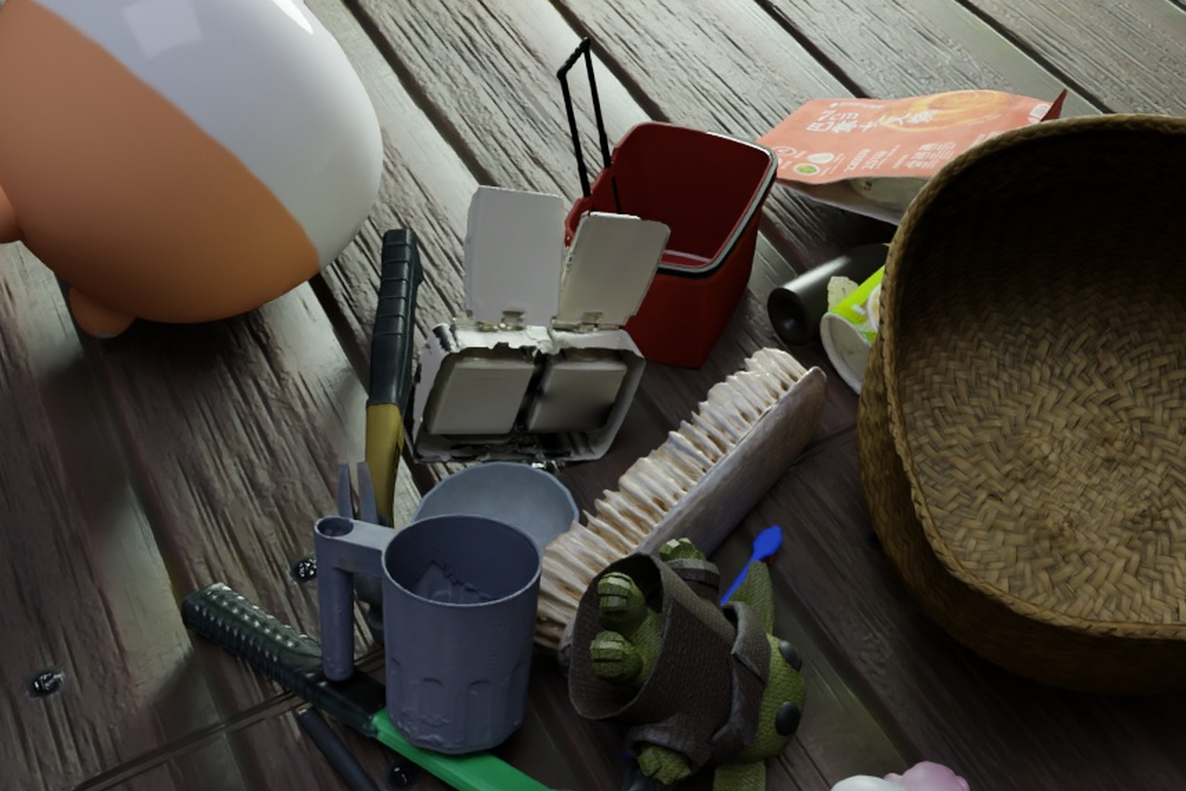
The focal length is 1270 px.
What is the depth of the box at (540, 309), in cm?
79.4
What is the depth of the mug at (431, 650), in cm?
69.0
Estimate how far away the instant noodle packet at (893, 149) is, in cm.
98.5
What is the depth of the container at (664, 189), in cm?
87.7
